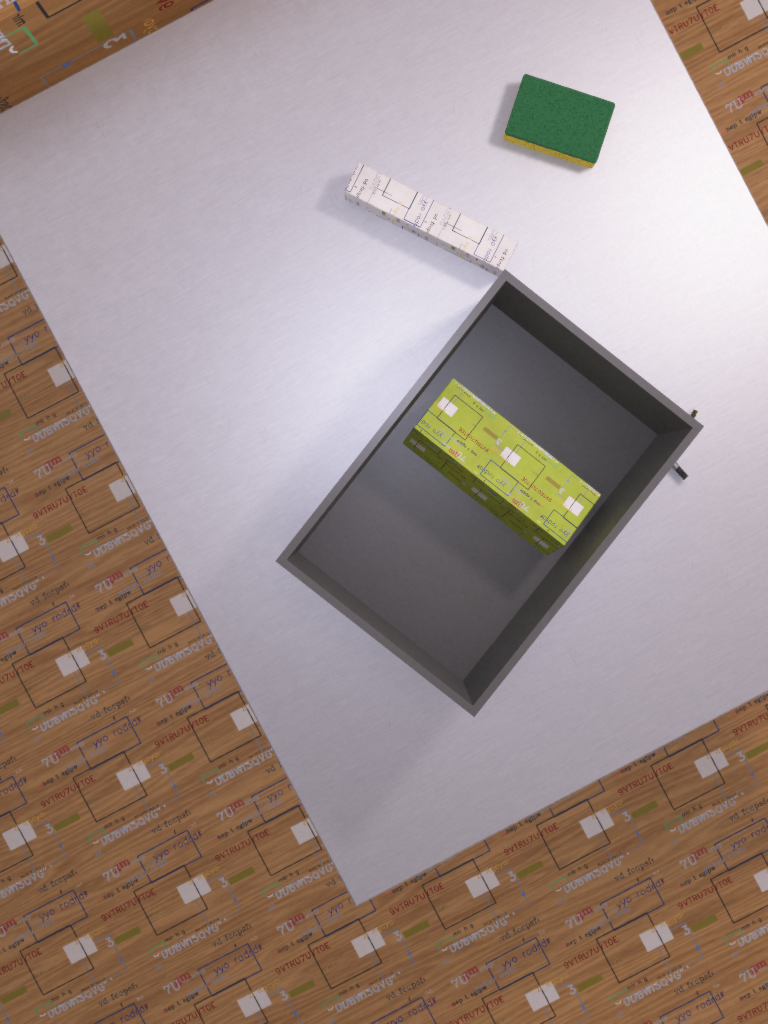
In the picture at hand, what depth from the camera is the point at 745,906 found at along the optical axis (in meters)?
2.151

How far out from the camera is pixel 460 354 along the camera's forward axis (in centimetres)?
145.6

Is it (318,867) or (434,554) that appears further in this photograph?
(318,867)

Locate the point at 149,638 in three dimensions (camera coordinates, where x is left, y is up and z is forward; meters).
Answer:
(0.398, -0.215, 2.142)

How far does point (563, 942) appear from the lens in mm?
2152

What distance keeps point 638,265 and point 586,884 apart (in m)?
1.153

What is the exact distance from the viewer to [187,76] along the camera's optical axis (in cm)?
145.3

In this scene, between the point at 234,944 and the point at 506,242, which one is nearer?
the point at 506,242

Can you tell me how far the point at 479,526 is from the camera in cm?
146.0

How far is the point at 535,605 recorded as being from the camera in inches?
54.50

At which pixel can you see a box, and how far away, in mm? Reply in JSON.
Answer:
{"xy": [429, 219], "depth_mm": 1413}

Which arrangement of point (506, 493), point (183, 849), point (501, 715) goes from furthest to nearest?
point (183, 849), point (501, 715), point (506, 493)

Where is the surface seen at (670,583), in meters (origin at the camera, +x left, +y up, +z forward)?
(-0.333, -0.083, 1.464)

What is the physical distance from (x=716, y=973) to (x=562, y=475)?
1.186m

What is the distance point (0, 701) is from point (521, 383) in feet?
3.815

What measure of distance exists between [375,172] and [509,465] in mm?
362

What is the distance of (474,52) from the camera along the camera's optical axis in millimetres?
1452

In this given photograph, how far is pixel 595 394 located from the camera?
1.457 metres
